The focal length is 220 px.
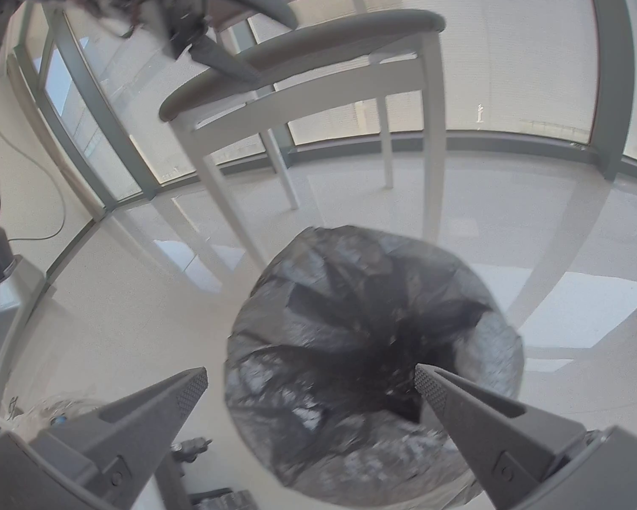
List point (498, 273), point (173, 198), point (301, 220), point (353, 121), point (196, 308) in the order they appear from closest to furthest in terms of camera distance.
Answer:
point (498, 273) < point (196, 308) < point (301, 220) < point (353, 121) < point (173, 198)

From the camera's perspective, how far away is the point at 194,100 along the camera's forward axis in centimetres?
20.0

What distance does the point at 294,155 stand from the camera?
40.20 inches

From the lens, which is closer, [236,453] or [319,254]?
[319,254]

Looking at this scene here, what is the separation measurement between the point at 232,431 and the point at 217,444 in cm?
4.4

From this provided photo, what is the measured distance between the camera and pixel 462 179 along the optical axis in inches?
24.80

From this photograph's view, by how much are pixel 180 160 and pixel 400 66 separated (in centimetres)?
166.3

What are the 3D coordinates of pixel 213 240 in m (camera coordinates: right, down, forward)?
(-0.404, -0.057, 0.792)

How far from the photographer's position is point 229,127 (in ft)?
0.81

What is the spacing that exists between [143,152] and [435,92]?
2.05 metres

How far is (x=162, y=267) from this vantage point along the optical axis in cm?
78.4

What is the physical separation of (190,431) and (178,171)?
170.5 cm

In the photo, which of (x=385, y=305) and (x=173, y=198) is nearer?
(x=385, y=305)

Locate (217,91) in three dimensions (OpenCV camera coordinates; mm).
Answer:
(-110, -184, 196)

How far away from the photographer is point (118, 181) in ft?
5.82

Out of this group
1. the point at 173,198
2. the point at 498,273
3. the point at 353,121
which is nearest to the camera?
the point at 498,273

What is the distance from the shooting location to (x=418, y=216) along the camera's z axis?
1.893ft

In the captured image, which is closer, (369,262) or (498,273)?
(369,262)

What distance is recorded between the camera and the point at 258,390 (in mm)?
163

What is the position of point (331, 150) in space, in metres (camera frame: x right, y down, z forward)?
(0.060, -0.479, 0.950)

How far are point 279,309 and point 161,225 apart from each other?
1.27 metres

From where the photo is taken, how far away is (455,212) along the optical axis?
0.55 meters

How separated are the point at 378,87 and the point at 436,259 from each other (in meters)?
0.20
